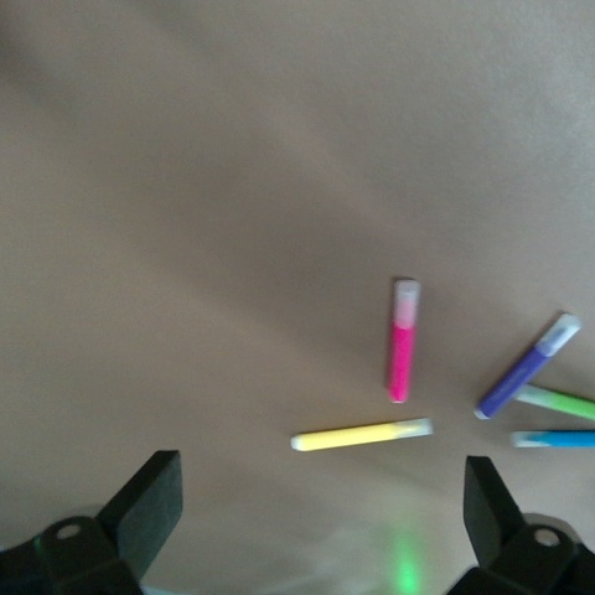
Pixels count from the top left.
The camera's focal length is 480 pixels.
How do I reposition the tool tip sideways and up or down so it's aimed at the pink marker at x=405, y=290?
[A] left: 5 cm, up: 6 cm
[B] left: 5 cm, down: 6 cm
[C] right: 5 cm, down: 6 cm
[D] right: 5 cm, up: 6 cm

D

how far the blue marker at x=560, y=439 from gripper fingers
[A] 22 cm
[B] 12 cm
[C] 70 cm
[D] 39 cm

D

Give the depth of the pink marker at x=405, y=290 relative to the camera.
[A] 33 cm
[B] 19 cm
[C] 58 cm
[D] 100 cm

A

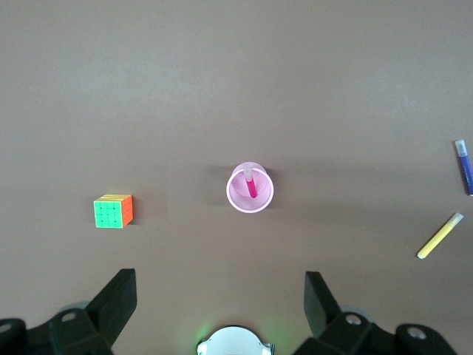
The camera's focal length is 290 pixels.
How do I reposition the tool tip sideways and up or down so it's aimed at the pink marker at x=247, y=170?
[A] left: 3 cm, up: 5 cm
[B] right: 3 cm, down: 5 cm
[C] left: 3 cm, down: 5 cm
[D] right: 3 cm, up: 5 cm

D

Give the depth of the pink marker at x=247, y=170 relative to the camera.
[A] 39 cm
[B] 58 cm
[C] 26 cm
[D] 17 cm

B

